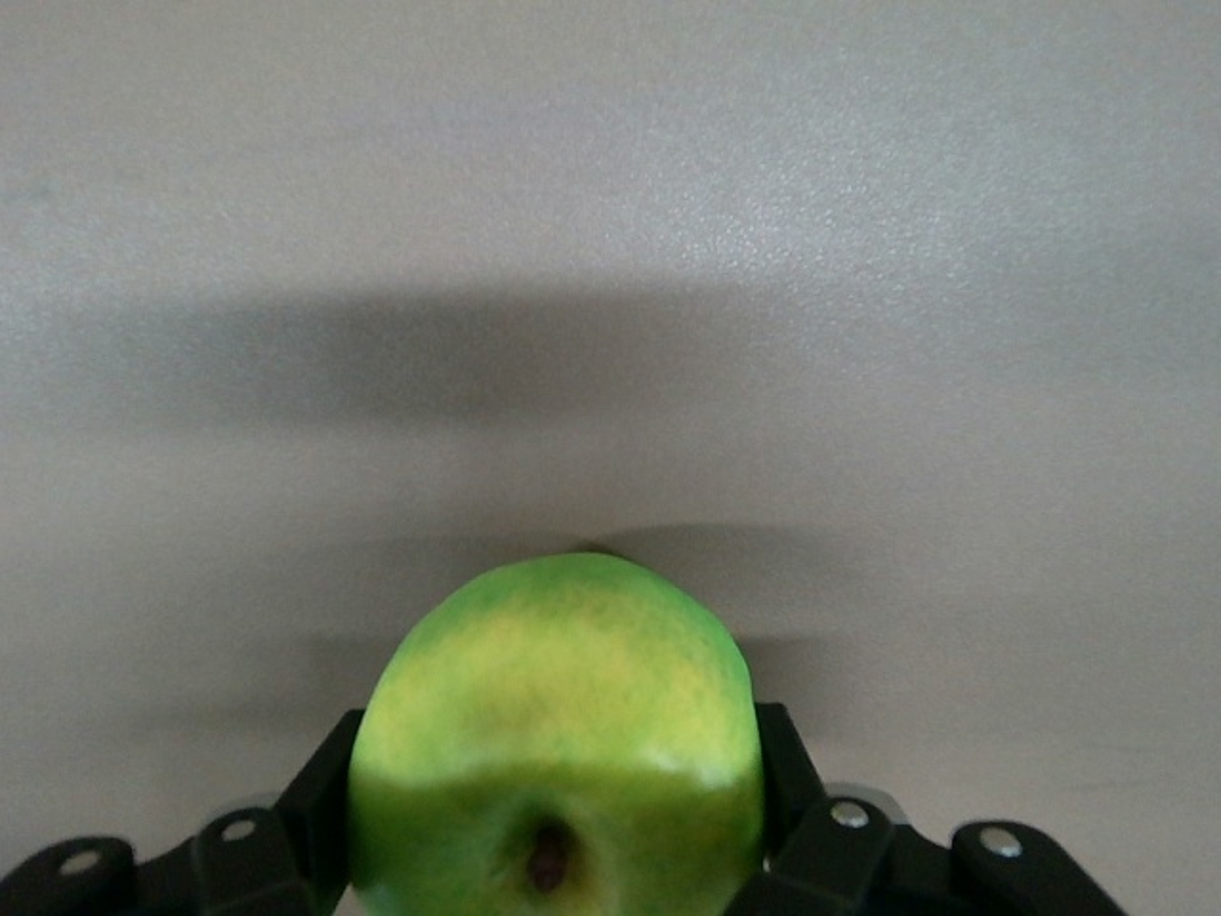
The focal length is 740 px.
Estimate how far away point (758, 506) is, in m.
0.164
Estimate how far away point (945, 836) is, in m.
0.181
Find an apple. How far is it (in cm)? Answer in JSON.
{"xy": [558, 762], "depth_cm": 11.2}
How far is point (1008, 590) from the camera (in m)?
0.166
